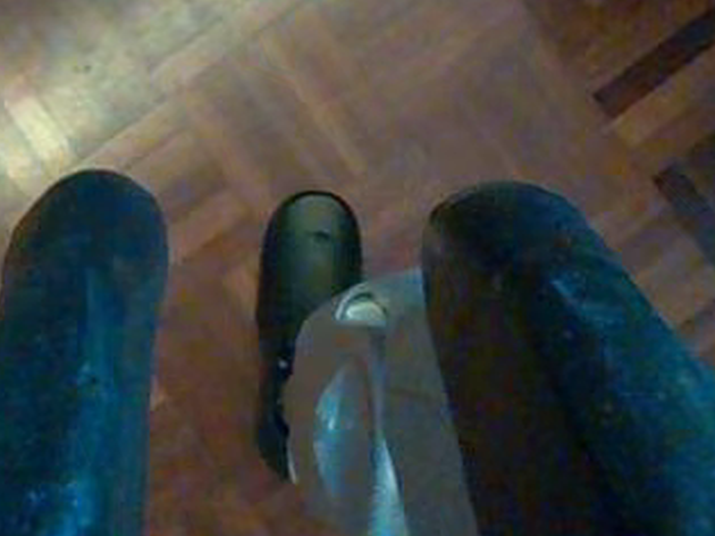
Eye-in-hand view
point-to-point distance pixel (26, 225)–the parquet floor at (175, 17) = 587mm.
point-to-point distance pixel (103, 212)–pixel (368, 207) = 582mm.
point-to-point distance pixel (219, 453)–pixel (30, 428) = 623mm.
point-to-point distance pixel (196, 164)–pixel (169, 69) = 71mm.
the parquet floor at (175, 17) camera depth = 639mm.
farther one between pixel (103, 212) and pixel (30, 428) = Pixel (103, 212).
